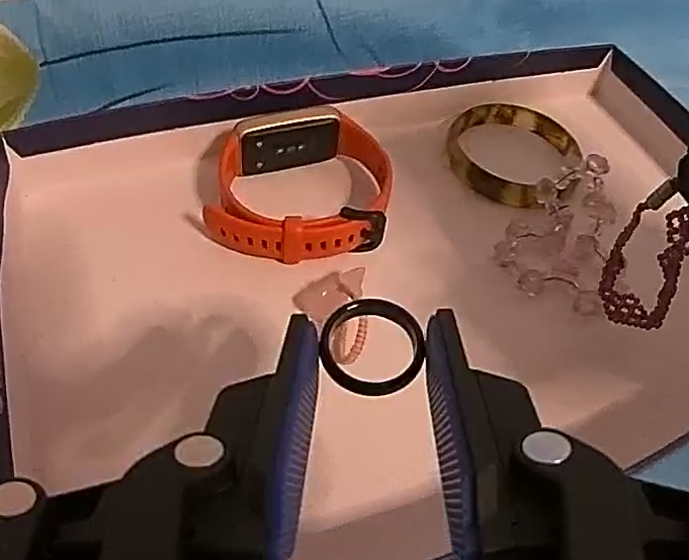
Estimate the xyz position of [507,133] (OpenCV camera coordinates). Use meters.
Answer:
(0.076, -0.067, 0.279)

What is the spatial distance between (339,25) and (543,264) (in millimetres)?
165

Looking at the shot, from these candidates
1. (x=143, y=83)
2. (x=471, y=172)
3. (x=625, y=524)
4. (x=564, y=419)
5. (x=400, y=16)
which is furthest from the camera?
(x=400, y=16)

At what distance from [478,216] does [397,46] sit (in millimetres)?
127

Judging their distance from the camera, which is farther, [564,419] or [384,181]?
[384,181]

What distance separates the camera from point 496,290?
0.22m

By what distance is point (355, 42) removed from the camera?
308 mm

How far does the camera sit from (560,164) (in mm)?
266

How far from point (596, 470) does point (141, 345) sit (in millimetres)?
154

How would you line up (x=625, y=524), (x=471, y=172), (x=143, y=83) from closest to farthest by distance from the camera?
(x=625, y=524), (x=471, y=172), (x=143, y=83)

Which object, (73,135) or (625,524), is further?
(73,135)

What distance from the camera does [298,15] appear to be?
29.3 cm

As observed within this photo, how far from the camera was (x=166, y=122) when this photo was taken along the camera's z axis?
0.23 meters

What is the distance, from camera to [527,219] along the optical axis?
0.24 m

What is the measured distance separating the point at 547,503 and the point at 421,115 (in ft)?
0.73

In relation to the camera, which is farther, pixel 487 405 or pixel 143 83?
pixel 143 83

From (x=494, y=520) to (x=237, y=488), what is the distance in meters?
0.03

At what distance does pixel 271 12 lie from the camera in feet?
0.95

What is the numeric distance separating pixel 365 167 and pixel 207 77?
0.10 m

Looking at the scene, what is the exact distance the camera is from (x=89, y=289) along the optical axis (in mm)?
206

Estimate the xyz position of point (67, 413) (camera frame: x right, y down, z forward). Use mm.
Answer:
(-84, 44, 176)

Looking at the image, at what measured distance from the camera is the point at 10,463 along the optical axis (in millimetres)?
147

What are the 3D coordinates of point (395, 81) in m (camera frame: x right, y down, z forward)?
(0.022, -0.086, 0.260)
